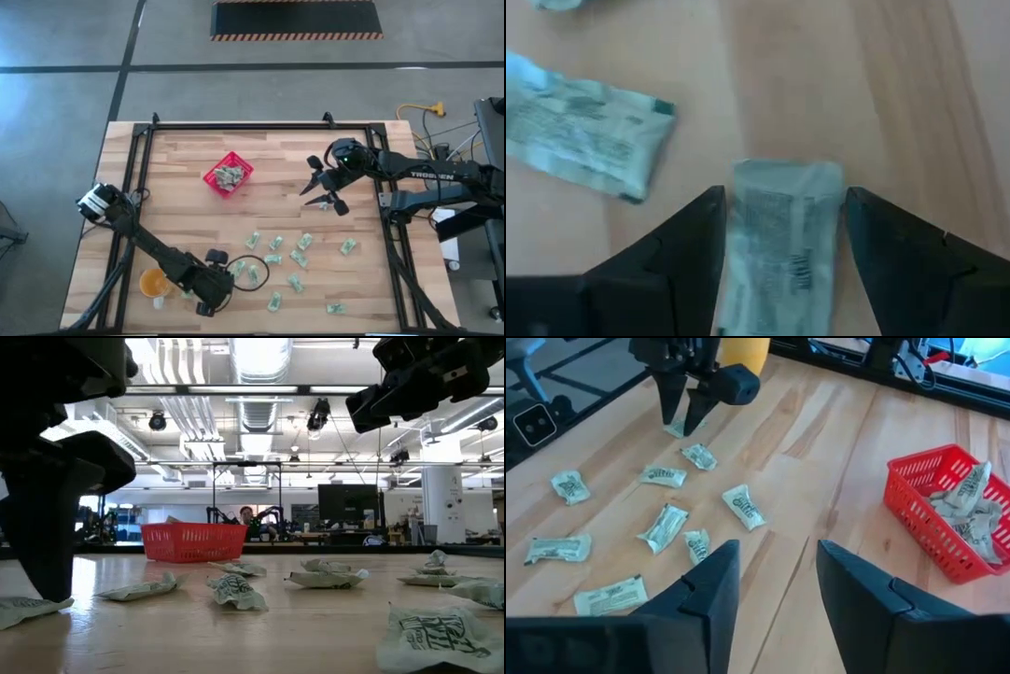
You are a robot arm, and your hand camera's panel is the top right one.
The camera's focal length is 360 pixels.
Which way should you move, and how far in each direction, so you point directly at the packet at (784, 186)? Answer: 1 mm left, 4 mm up.
